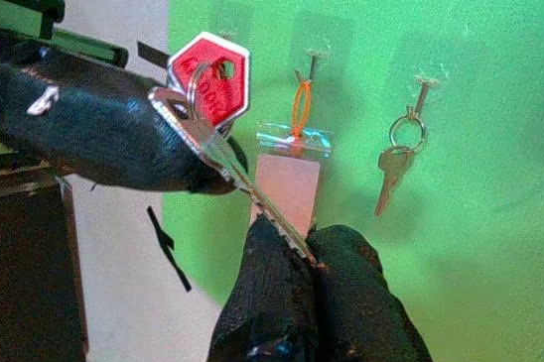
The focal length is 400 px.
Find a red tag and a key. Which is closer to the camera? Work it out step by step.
Red tag: pixel (223, 84), depth ≈ 8.7 cm
Key: pixel (395, 161), depth ≈ 24.4 cm
Depths: 8.7 < 24.4
Closer: red tag
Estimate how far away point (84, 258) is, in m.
0.80
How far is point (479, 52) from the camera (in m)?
0.20
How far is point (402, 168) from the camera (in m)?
0.24
